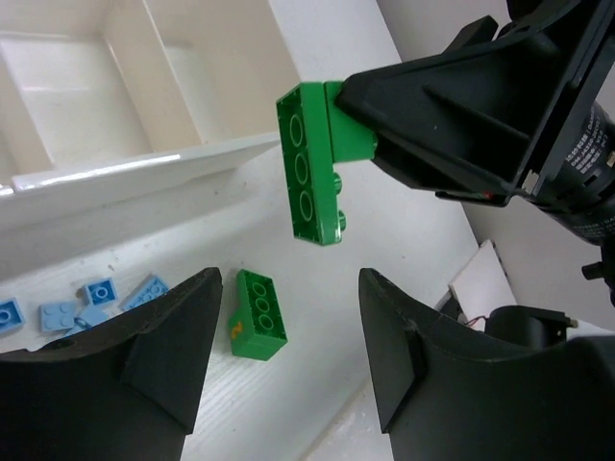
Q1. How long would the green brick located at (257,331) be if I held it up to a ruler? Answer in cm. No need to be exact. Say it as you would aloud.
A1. seven centimetres

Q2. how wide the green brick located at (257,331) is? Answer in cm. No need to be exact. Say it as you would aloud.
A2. four centimetres

